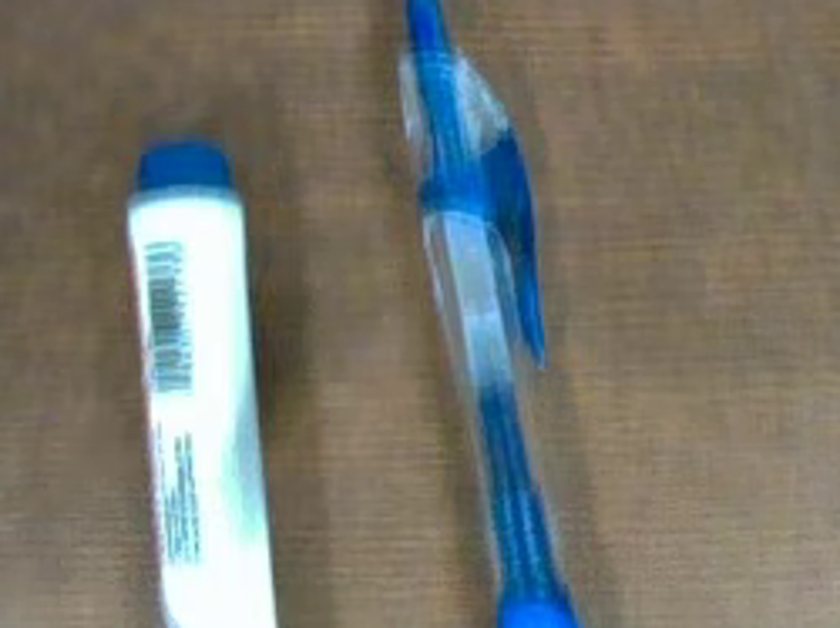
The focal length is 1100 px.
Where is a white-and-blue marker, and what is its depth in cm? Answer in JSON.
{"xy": [179, 213], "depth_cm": 14.8}
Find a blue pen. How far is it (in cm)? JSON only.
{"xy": [478, 209], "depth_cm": 15.5}
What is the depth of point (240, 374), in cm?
15.1
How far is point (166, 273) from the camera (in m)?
0.148
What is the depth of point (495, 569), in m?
0.161
